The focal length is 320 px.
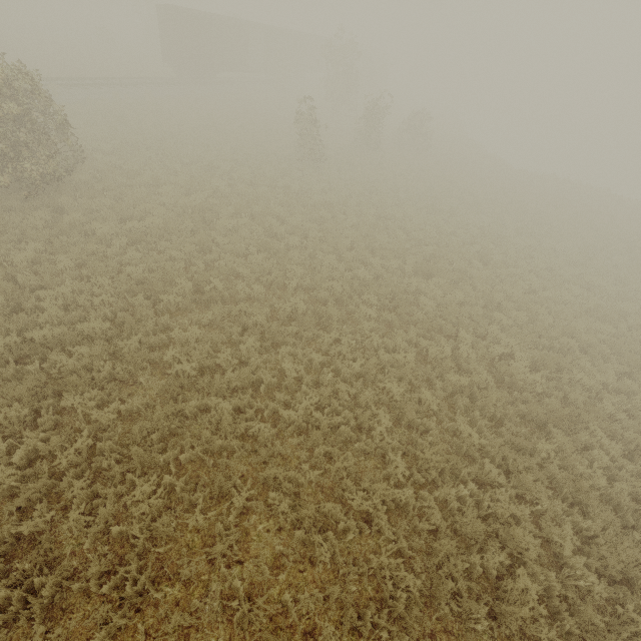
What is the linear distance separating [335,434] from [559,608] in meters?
4.72

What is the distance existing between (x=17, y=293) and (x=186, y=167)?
34.8 feet

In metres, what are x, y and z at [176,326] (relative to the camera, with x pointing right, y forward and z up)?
(-3.80, 8.48, -0.15)

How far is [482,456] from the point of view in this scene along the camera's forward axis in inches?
296

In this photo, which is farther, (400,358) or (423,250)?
(423,250)

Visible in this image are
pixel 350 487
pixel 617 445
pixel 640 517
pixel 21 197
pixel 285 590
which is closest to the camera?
pixel 285 590

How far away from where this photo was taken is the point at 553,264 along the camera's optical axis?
15.3 metres

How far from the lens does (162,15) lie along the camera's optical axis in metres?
26.1

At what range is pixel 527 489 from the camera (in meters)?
6.72

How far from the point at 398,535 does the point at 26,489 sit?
637 centimetres

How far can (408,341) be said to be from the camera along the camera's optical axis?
9758 mm

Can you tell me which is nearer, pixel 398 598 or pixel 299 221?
pixel 398 598

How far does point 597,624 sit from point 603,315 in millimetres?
11082

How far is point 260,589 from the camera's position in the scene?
5.05 meters

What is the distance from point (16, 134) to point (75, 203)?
2.41 meters

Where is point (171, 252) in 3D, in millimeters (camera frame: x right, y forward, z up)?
(-4829, 10406, 2195)

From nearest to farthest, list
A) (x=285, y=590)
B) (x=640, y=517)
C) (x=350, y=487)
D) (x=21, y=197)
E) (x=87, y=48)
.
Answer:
(x=285, y=590) → (x=350, y=487) → (x=640, y=517) → (x=21, y=197) → (x=87, y=48)

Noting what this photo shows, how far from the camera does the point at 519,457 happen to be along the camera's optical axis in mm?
7453

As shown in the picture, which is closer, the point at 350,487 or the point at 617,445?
the point at 350,487
